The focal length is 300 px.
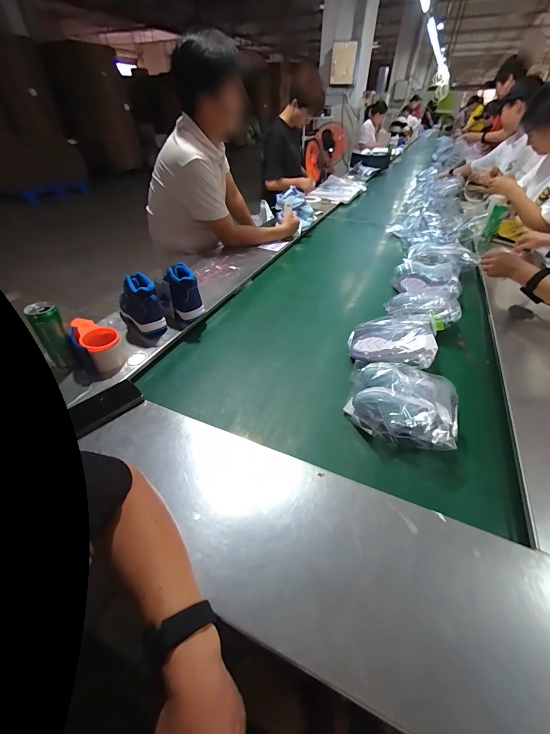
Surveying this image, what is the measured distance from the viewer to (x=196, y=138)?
3.654ft

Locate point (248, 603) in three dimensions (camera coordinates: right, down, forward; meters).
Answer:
(-0.033, 0.291, 0.366)

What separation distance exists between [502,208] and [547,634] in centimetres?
163.0

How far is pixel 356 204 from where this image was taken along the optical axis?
7.120 feet

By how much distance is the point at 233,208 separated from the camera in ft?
5.252

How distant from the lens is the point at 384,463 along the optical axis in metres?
0.545

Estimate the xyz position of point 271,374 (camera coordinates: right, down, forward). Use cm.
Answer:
(-0.9, 1.9, 74.1)

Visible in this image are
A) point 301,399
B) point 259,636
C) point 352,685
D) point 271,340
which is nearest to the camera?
point 352,685

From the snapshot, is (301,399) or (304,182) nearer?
(301,399)

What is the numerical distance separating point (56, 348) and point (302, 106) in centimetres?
201.8

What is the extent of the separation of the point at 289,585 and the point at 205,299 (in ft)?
2.617

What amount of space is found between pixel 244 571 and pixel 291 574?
0.062m

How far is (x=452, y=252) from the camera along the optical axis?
1111 mm

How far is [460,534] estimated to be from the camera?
1.420 ft

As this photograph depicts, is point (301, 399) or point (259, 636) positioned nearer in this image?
point (259, 636)

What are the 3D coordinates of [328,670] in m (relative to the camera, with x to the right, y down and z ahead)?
(0.058, 0.330, 0.322)

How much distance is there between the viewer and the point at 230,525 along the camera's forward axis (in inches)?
17.37

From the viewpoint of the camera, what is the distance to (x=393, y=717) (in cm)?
29.6

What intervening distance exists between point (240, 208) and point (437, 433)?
1.525 m

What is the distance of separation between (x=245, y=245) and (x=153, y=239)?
1.414 feet

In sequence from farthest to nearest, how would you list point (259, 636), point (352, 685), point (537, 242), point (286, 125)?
point (286, 125), point (537, 242), point (259, 636), point (352, 685)

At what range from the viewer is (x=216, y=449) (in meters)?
0.541

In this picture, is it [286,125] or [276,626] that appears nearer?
[276,626]
